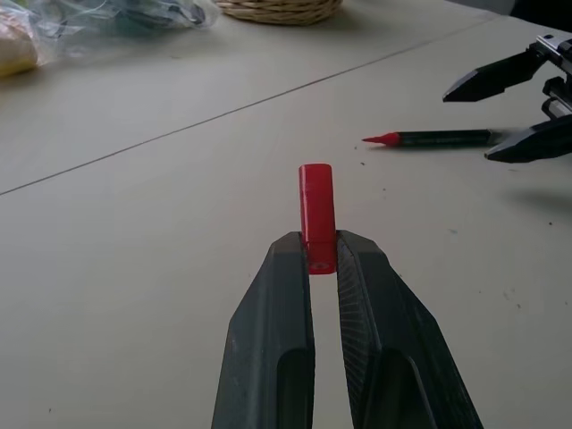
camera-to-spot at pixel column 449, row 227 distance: 8.5 inches.
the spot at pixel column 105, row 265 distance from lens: 7.1 inches.
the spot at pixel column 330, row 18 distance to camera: 19.7 inches.
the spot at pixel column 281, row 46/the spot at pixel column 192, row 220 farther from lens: The spot at pixel column 281, row 46.
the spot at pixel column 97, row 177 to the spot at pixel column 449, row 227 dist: 8.9 inches.
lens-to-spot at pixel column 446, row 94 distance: 11.2 inches.
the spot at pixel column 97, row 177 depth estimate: 9.2 inches.
